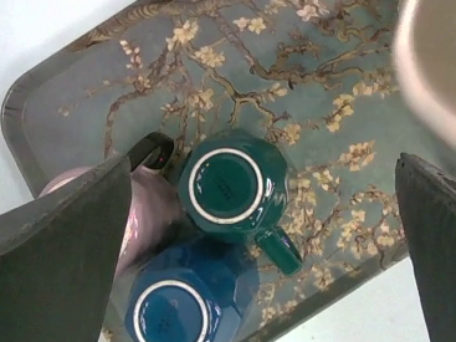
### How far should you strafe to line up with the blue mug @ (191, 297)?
left by 45mm

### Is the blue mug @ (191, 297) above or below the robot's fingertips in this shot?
below

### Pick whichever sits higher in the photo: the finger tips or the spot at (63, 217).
the finger tips

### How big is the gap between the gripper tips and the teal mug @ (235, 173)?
around 158mm

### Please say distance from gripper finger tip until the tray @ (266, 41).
around 293mm

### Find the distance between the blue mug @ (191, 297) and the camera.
around 295mm

